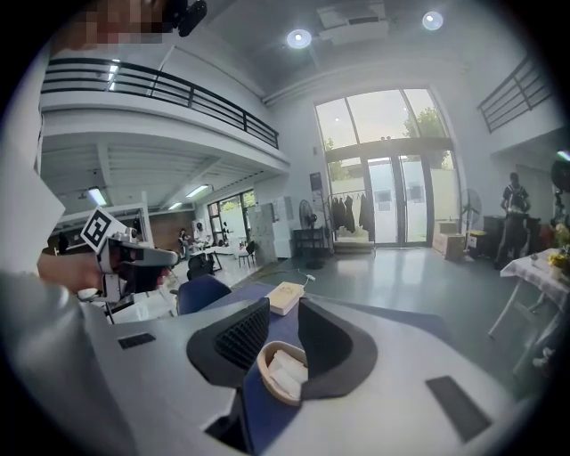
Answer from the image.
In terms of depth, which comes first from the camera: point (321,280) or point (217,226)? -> Point (321,280).
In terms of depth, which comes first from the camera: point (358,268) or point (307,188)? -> Point (358,268).
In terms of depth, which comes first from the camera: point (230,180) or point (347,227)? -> Point (347,227).
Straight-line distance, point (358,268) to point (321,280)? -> Approximately 0.87 meters.
